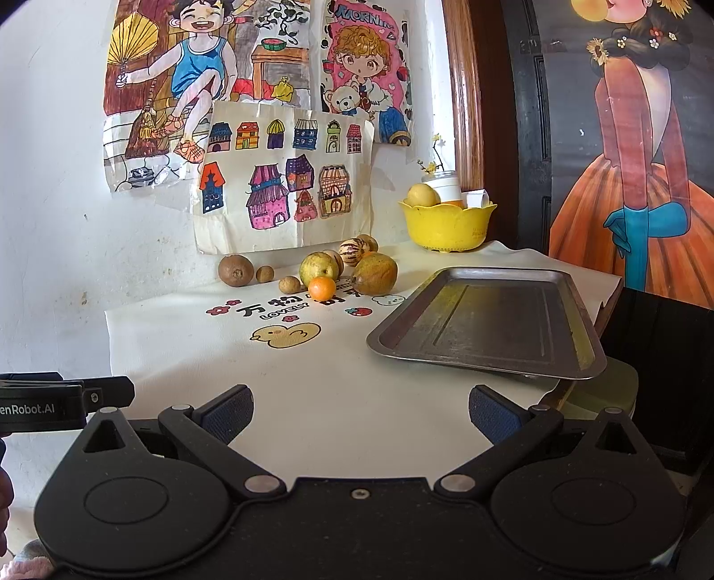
Prompt: Estimate the distance from the camera to the flat grey metal tray at pixel [489, 321]. Round it. Tell me briefly.
Response: Somewhere near 34 centimeters.

Prompt: Could you estimate how far the yellow-green pear at pixel [318, 268] is from the camera? Round it. Tell me briefly.
Response: Depth: 43 centimeters.

Prompt: Which has more distance from the camera: the brown kiwi at pixel [235, 269] or the brownish-green pear at pixel [375, 273]? Answer in a sentence.
Response: My answer is the brown kiwi.

Prompt: What distance is the yellow fruit at pixel [421, 195] from the camera at? Round it. Tell me briefly.
Response: 61 centimeters or so.

Prompt: Give me the depth of the yellow scalloped bowl at pixel [446, 225]. Round it. Tell me briefly.
Response: About 62 centimeters from the camera.

Prompt: Tell me how far into the scene the small round brown fruit at pixel [264, 273] sits, measured from the camera. Round it. Answer in a sentence.
Response: Its depth is about 50 centimeters.

Prompt: Depth of the point at [341, 35] from the viewer? Round it. Answer in a sentence.
Response: The point at [341, 35] sits about 52 centimeters away.

